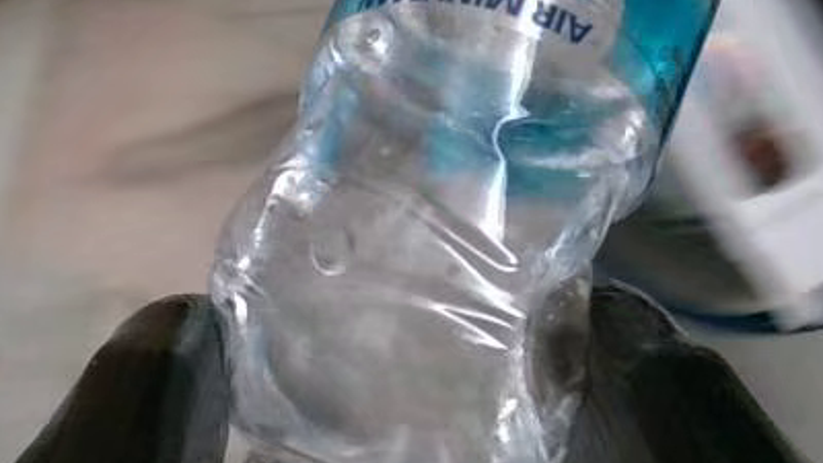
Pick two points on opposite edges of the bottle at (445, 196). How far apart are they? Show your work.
Real span ~ 3.9 cm
Edges: (288, 139), (593, 251)
Span in the image = sqrt((593 - 288)**2 + (251 - 139)**2) = 325 px
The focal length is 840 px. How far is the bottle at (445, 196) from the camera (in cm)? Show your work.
Distance from the camera = focal length * real span / span in the image = 840 * 3.9 / 325 = 10.1 cm
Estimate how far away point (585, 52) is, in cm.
9.5
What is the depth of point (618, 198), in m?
0.095
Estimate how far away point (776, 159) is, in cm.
38.4
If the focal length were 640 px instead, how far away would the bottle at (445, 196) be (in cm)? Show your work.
Distance from the camera = focal length * real span / span in the image = 640 * 3.9 / 325 = 7.7 cm
